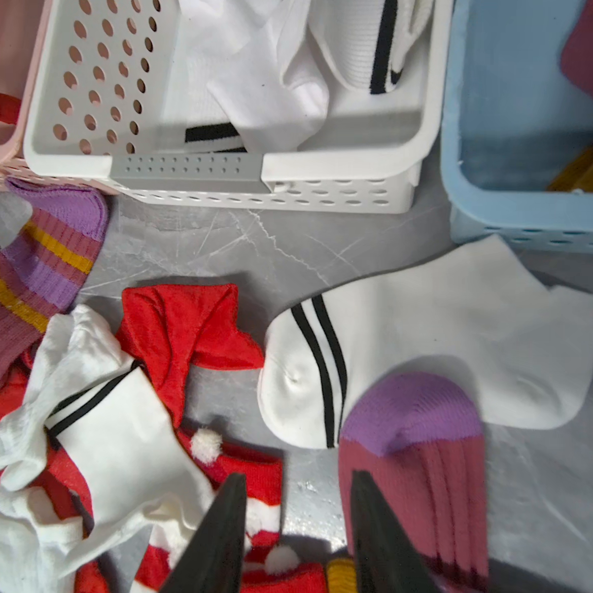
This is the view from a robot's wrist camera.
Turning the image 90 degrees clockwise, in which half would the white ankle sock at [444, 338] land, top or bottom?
bottom
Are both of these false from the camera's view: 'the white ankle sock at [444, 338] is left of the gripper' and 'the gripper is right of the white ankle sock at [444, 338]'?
yes
